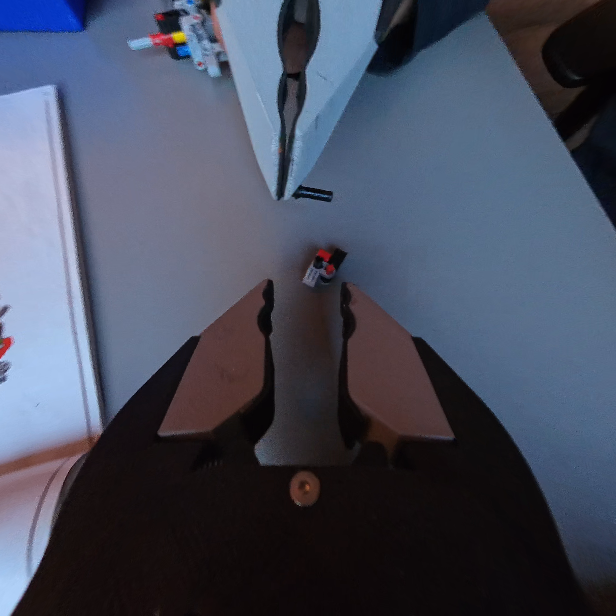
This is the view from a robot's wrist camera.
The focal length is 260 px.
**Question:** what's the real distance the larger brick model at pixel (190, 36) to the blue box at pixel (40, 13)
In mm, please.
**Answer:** 122 millimetres

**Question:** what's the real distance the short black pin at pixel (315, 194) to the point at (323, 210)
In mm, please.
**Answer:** 55 millimetres

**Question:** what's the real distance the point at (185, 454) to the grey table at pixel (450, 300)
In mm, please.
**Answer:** 173 millimetres

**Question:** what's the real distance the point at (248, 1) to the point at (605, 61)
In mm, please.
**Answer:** 401 millimetres

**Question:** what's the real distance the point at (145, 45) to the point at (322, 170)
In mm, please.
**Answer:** 161 millimetres

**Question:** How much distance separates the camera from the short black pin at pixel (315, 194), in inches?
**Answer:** 5.2 inches

